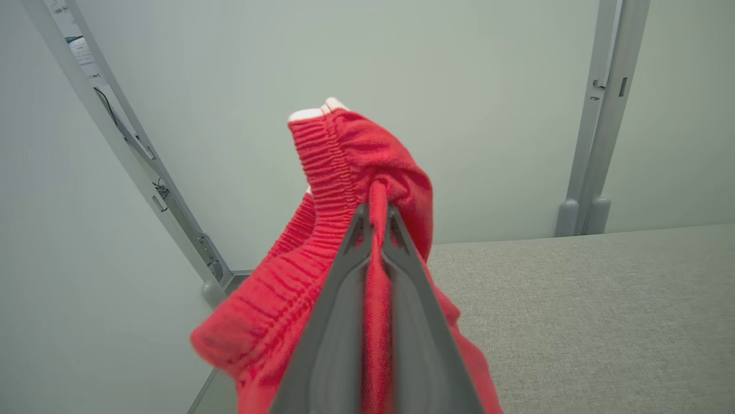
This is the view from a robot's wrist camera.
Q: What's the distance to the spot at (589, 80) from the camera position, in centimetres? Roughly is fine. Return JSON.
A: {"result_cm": 50}
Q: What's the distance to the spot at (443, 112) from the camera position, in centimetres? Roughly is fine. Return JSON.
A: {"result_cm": 57}
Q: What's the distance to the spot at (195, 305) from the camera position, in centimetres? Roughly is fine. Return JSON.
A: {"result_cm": 61}
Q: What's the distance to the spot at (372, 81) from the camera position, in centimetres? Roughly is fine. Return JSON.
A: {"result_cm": 56}
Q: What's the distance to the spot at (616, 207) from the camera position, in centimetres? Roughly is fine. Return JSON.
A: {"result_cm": 61}
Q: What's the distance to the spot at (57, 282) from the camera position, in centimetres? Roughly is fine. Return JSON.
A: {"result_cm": 38}
